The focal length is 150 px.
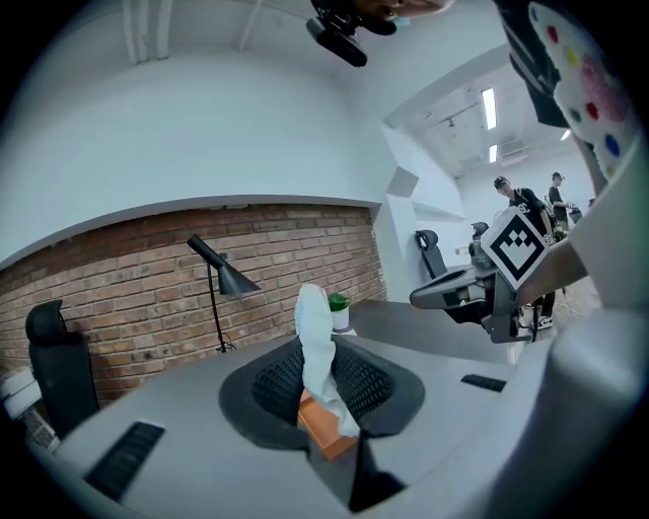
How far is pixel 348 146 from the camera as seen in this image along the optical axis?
1005 millimetres

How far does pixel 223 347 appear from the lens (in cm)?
45.9

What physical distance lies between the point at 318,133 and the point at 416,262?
1.23 meters

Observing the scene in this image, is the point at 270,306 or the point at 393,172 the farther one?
the point at 393,172

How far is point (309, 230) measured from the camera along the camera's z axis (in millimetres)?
896

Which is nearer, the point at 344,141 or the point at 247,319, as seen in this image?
the point at 247,319

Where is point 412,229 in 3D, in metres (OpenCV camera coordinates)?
(0.762, -0.254, 1.196)

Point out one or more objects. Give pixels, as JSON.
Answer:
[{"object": "orange box", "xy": [328, 429]}]

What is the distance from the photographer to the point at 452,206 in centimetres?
287.7

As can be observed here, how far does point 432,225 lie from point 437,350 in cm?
251.1

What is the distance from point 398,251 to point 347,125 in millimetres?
1157

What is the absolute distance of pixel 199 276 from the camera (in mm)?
562

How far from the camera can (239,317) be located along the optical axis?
632 millimetres

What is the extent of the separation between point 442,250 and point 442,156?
121.65 inches

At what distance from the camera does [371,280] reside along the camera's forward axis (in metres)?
1.13

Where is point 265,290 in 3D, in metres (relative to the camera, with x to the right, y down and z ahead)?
(-0.286, 0.154, 0.716)

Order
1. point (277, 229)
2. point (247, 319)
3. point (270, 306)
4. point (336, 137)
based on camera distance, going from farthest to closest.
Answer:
point (336, 137)
point (277, 229)
point (270, 306)
point (247, 319)

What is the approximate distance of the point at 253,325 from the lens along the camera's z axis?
65.8cm
